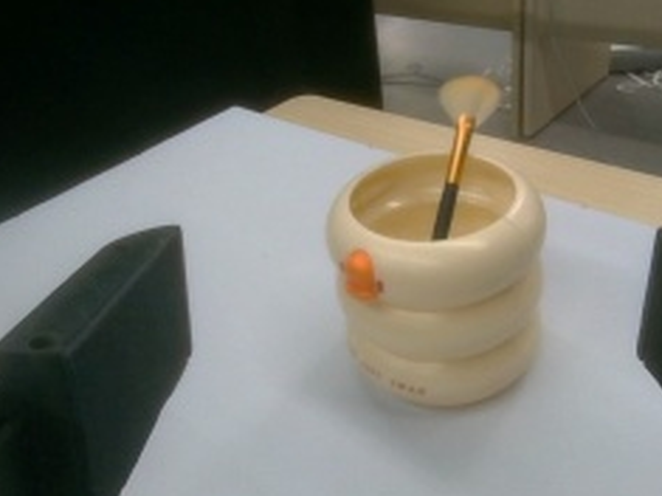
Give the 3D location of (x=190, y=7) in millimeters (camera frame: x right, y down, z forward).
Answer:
(-289, -497, 1249)

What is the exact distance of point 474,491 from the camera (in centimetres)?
27.2

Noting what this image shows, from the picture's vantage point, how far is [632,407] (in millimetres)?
293

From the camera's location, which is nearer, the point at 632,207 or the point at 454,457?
the point at 454,457

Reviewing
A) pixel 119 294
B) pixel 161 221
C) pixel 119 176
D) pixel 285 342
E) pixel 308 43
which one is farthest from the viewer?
pixel 308 43

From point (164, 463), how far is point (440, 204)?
18.6cm

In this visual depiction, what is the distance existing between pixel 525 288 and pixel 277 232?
0.225m

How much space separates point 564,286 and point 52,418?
346 millimetres

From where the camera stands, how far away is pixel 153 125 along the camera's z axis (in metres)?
1.266

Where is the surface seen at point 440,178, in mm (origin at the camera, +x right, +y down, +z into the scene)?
(59, -37, 326)

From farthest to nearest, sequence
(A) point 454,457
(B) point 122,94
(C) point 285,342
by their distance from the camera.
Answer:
(B) point 122,94 > (C) point 285,342 > (A) point 454,457

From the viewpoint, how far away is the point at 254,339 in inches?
14.61

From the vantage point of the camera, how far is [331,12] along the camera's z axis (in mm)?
1456

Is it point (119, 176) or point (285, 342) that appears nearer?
point (285, 342)

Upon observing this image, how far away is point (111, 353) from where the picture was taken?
0.242 feet

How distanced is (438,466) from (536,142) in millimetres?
1856

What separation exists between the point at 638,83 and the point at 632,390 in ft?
7.579

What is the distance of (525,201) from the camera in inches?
10.72

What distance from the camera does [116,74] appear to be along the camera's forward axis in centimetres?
116.8

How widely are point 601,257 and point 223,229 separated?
271mm

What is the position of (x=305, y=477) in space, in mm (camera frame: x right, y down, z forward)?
(-11, 107, 291)

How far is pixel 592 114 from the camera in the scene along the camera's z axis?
2.099 meters
